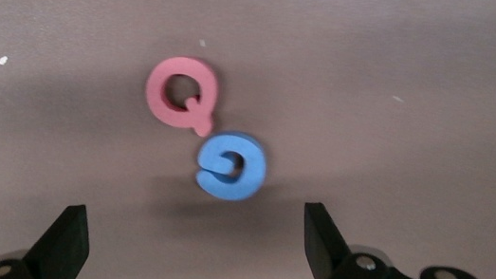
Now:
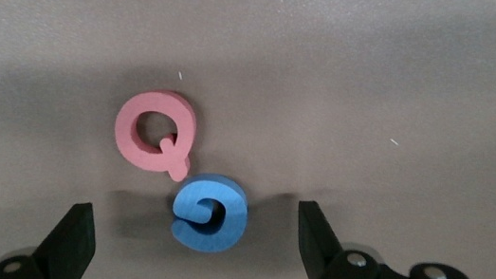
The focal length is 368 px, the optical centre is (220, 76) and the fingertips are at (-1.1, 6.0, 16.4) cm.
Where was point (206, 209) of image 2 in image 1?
[228, 162]
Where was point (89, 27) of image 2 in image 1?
[122, 3]
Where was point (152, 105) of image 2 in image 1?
[178, 69]
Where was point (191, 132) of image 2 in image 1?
[213, 92]
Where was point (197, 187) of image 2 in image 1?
[220, 141]
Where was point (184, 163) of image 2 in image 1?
[208, 120]
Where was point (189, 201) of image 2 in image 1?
[212, 154]
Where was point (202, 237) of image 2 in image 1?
[225, 186]
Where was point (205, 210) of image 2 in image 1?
[227, 162]
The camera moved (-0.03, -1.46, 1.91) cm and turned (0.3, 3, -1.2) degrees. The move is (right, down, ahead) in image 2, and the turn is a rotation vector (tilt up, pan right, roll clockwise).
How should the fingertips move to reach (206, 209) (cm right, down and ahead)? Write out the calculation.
In image 1: (228, 162)
Lens distortion: small
Without the rotation = (228, 162) rotated by (-0.3, -3, 1.2) degrees = (207, 164)
Shift in y = 164 - 209 = -45 px
Pixels from centre = 164 - 76 = 88 px
Depth = (focal length * move down - pixels from centre * move ahead) / shift = (368 * (-1.46) - 88 * 1.91) / (-45) = (-537.28 - 168.08) / (-45) = -705.36 / (-45) = 15.7 cm
Right of the camera = (x - centre x) * depth / focal length = (206 - 220) * 15.7 / 368 = -0.6 cm
Down from the camera = (y - centre y) * depth / focal length = (209 - 76) * 15.7 / 368 = 5.7 cm
From the fingertips = (right, down, depth) - fingertips = (-0.6, 5.7, 15.7) - (-1.1, 6.0, 16.4) = (0.5, -0.3, -0.7) cm
Between the fingers? yes
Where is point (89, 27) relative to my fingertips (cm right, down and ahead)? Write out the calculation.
In image 1: (122, 3)
Lens distortion: small
Without the rotation = (122, 3) rotated by (-0.3, -3, 1.2) degrees = (103, 2)
Shift in y = 2 - 27 = -25 px
Pixels from centre = 2 - 76 = -74 px
Depth = (focal length * move down - pixels from centre * move ahead) / shift = (368 * (-1.46) - (-74) * 1.91) / (-25) = (-537.28 - (-141.34)) / (-25) = -395.94 / (-25) = 15.8 cm
Right of the camera = (x - centre x) * depth / focal length = (89 - 220) * 15.8 / 368 = -5.6 cm
Down from the camera = (y - centre y) * depth / focal length = (27 - 76) * 15.8 / 368 = -2.1 cm
From the fingertips = (right, down, depth) - fingertips = (-5.6, -2.1, 15.8) - (-1.1, 6.0, 16.4) = (-4.5, -8.1, -0.6) cm
Between the fingers? no
